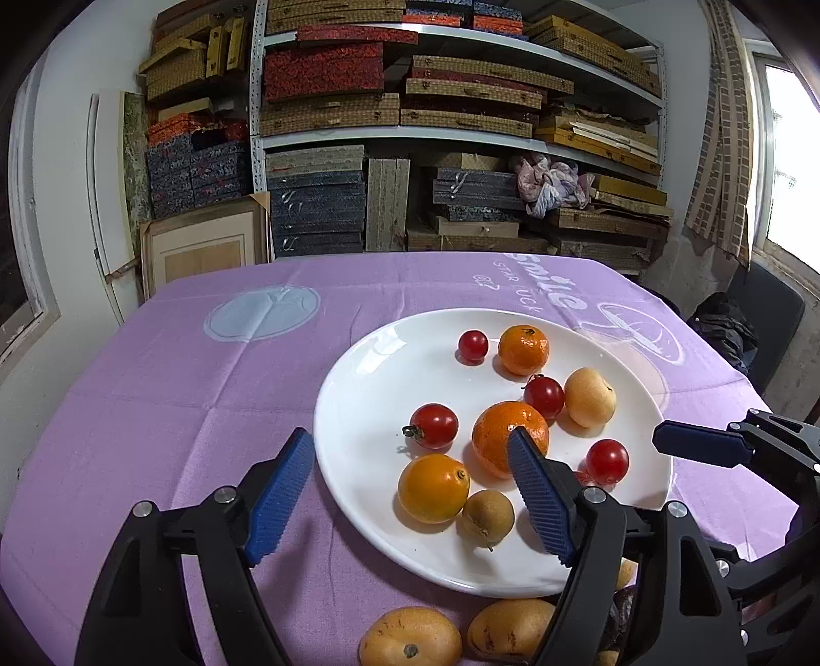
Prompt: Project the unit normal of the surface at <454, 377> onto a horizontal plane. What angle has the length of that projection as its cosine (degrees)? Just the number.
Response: 87

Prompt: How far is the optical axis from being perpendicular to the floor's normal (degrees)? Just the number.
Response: 32

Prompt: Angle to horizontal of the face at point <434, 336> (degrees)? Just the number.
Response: 44

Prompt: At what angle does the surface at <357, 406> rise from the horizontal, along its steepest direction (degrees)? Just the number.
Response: 42

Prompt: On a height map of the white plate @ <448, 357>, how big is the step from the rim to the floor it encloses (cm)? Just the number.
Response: 3.2

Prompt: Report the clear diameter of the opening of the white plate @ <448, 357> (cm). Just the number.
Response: 24.9

